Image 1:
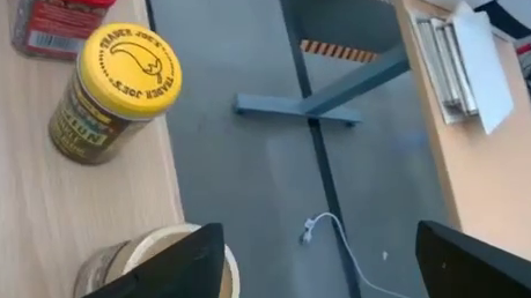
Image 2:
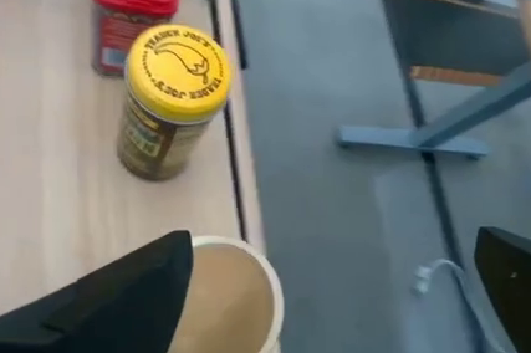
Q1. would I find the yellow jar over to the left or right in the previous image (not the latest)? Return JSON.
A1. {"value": "left"}

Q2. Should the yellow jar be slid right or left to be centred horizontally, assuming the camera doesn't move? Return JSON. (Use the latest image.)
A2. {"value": "right"}

